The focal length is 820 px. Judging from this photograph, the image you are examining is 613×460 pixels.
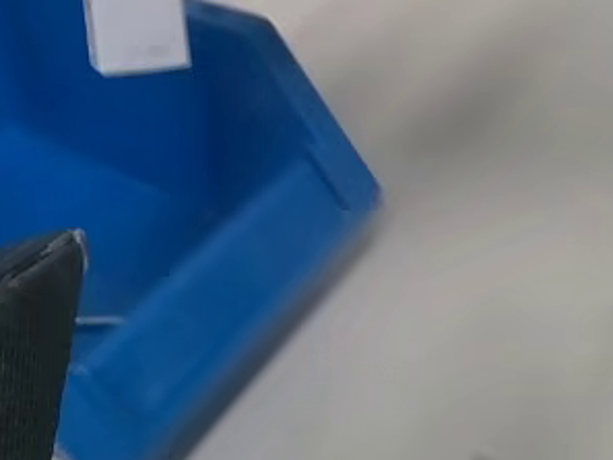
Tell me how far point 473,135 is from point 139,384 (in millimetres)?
186

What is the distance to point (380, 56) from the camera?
35.9 centimetres

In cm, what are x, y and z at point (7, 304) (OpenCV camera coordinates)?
(-2.8, 0.7, 7.7)

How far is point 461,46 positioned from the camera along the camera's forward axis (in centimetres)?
36.6

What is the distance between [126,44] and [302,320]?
11.4 centimetres

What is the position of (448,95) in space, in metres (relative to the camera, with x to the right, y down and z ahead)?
(0.059, -0.056, 0.336)

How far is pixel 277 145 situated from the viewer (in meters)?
0.240

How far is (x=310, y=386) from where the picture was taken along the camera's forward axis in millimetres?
229

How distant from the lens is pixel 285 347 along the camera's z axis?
23.9 cm

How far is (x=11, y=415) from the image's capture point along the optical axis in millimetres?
77

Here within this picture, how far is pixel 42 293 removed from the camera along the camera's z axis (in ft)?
0.284

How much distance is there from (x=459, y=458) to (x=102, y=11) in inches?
5.50

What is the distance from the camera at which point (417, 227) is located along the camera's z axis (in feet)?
0.901

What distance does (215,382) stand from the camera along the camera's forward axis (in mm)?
191

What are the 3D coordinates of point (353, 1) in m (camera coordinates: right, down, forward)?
(0.024, -0.115, 0.400)
